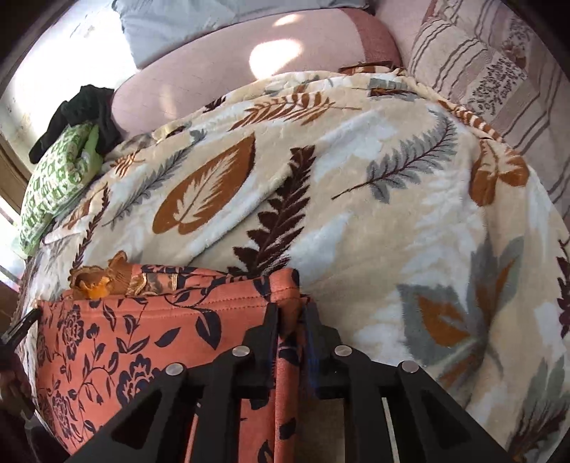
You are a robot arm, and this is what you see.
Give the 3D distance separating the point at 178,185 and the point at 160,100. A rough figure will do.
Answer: 0.30 m
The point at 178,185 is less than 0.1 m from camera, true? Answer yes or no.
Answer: no
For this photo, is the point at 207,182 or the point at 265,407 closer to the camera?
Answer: the point at 265,407
